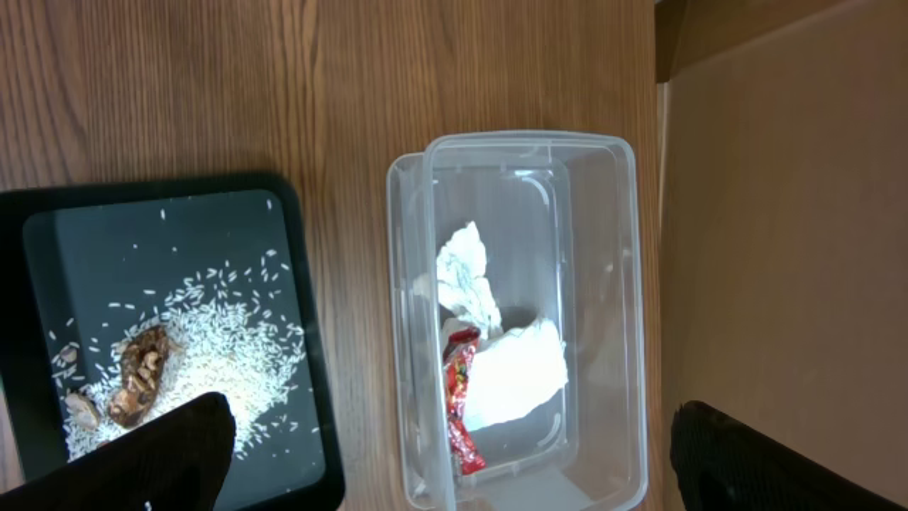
Whether the brown food scrap at pixel x=146, y=352 is to the gripper's right.
A: Yes B: No
B
How far is the black tray at pixel x=80, y=240 laterally from where the fingertips are?
A: right: 26.1 centimeters B: left: 26.1 centimeters
B
how far ahead along the gripper direction is the black tray at pixel x=80, y=240
A: 83.1 centimeters B: 21.8 centimeters C: 162.5 centimeters D: 42.5 centimeters
B
